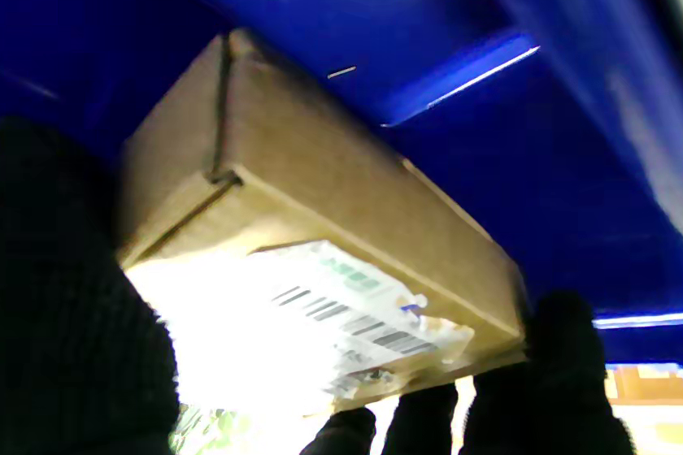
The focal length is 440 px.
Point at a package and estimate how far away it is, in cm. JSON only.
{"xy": [328, 285], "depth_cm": 8.8}
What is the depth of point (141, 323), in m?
0.065
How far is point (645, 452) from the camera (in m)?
0.460
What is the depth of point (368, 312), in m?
0.097
